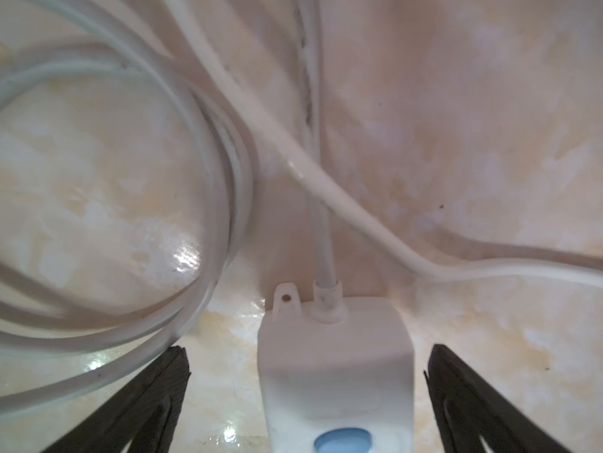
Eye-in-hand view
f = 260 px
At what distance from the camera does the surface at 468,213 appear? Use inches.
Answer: 3.8
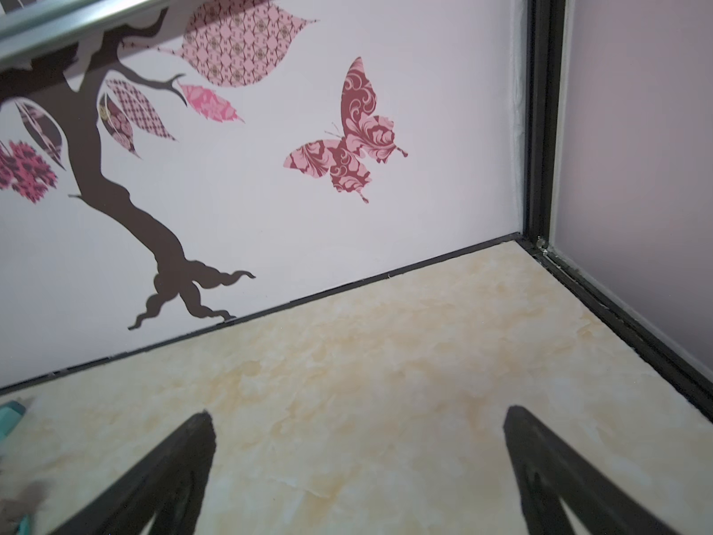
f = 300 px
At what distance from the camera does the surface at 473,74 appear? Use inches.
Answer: 16.2
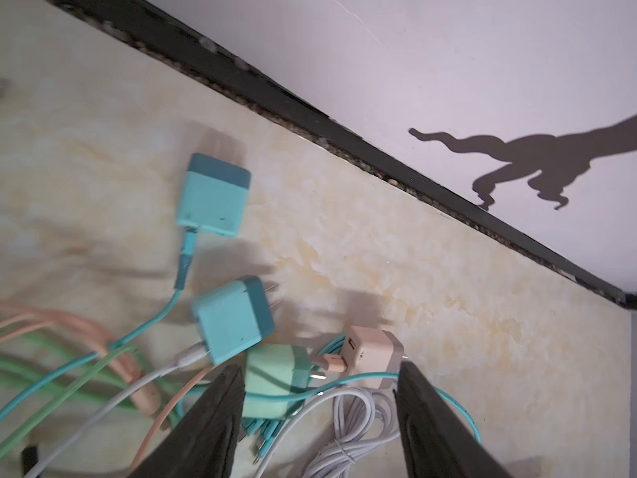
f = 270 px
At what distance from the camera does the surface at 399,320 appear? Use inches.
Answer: 11.1
